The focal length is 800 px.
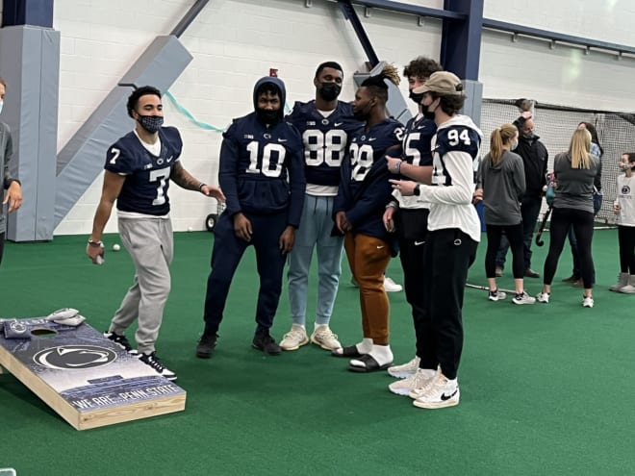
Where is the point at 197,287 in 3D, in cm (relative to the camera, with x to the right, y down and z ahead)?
(-100, 41, 668)

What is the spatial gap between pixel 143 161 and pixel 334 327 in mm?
1996

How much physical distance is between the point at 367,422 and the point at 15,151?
5.82 m

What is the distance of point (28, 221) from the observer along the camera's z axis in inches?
330

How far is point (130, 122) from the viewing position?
911 centimetres

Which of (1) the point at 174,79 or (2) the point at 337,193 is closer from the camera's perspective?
(2) the point at 337,193

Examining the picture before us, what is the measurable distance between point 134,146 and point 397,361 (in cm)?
199

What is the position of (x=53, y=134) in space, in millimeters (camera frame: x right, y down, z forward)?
(-2781, -1094, 8445)

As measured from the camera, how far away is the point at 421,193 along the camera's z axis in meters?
3.76

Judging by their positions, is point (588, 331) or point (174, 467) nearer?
point (174, 467)

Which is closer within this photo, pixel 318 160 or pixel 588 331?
pixel 318 160

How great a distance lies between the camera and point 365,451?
3348 millimetres

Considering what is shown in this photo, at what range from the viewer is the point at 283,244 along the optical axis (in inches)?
187

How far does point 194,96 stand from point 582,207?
17.3 feet

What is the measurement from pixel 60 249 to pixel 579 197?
5.06 m

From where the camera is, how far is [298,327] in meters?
5.04

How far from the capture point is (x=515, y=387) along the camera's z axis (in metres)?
4.39

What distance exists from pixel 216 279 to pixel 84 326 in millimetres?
783

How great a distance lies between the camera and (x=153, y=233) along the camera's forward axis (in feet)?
13.9

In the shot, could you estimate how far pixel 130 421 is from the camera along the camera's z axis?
3.55m

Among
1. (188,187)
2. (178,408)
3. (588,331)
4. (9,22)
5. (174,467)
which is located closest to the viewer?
(174,467)

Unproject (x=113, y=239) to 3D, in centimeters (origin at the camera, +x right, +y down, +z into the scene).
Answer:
(-232, 2, 912)

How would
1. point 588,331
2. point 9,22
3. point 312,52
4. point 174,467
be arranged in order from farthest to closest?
point 312,52 → point 9,22 → point 588,331 → point 174,467
